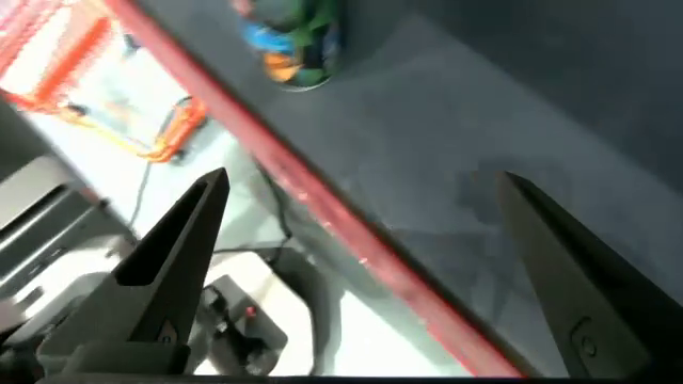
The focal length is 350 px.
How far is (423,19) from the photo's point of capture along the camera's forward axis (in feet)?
0.893

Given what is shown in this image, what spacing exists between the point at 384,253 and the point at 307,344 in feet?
2.604

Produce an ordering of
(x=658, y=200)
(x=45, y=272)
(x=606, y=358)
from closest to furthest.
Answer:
(x=606, y=358), (x=658, y=200), (x=45, y=272)

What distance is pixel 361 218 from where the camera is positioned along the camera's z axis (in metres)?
0.250

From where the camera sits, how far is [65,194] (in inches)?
15.57

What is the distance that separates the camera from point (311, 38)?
234mm

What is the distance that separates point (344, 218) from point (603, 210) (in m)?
0.170

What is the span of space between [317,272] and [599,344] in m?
1.027

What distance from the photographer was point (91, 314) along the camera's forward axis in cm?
6.9

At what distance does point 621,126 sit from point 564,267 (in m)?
0.209

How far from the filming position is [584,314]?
79mm

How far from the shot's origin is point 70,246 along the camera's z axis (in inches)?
15.69

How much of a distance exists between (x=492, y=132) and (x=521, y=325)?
130 millimetres

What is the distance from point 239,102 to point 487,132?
7.67 inches

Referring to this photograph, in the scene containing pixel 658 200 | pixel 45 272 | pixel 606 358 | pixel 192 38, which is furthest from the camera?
pixel 45 272

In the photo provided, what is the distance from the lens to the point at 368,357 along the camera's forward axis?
39.12 inches

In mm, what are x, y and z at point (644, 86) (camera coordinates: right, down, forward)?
(208, -72, 237)

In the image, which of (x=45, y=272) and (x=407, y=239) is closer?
(x=407, y=239)

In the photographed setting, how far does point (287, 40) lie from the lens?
0.229 metres

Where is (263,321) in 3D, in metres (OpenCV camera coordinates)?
(-0.219, 0.366, 0.975)

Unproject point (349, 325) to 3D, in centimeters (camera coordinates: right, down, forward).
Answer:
(2.5, 39.8, 102.7)

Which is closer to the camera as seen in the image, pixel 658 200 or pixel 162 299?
pixel 162 299

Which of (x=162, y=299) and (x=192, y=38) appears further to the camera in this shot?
(x=192, y=38)
